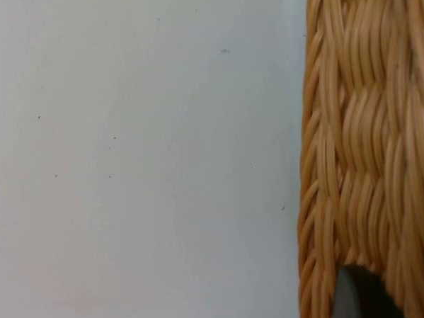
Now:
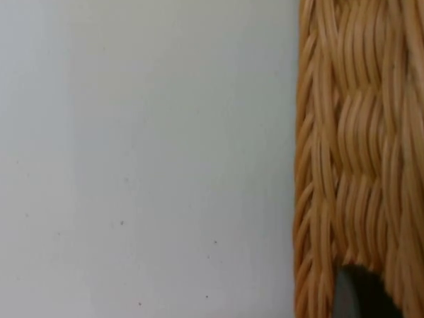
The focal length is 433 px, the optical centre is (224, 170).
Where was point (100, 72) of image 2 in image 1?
[19, 17]
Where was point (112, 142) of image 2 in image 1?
[30, 66]
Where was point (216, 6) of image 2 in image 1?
out of view
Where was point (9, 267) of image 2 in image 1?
out of view
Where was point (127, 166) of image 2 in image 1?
[42, 84]
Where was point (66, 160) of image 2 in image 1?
out of view
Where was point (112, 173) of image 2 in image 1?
[31, 88]
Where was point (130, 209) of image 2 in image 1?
[46, 114]
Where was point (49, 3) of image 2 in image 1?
out of view
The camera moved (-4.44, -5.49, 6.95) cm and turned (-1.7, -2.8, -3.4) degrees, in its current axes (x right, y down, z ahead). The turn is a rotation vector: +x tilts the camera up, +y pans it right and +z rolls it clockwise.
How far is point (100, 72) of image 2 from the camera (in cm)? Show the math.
In image 1: (19, 17)
Lens distortion: small
With the camera's turn undone = (19, 17) rotated by (1.7, 2.8, 3.4) degrees = (52, -5)
Shift in y = -5 - 72 = -77 px
Pixels from centre = -5 - 170 = -175 px
Depth = (focal length * move down - pixels from centre * move ahead) / shift = (433 * (-5.49) - (-175) * 6.95) / (-77) = (-2377.17 - (-1216.25)) / (-77) = -1160.92 / (-77) = 15.1 cm
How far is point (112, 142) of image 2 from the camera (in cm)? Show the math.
In image 1: (30, 66)
Lens distortion: small
With the camera's turn undone = (30, 66) rotated by (1.7, 2.8, 3.4) degrees = (60, 44)
Shift in y = 44 - 142 = -98 px
Pixels from centre = 44 - 170 = -126 px
Depth = (focal length * move down - pixels from centre * move ahead) / shift = (433 * (-5.49) - (-126) * 6.95) / (-98) = (-2377.17 - (-875.7)) / (-98) = -1501.47 / (-98) = 15.3 cm
